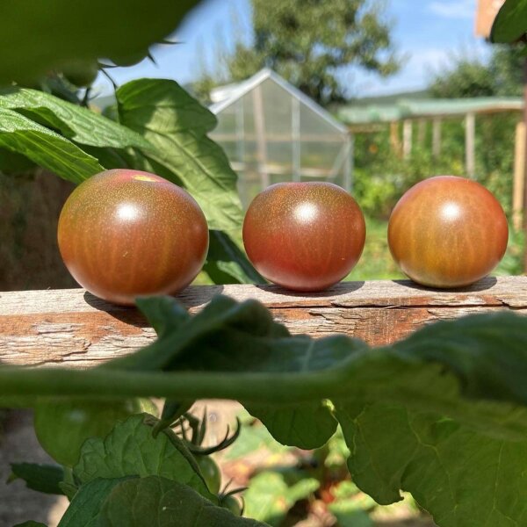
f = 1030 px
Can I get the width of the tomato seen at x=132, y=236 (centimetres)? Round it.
6 cm
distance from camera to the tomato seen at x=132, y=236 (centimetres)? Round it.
44 cm
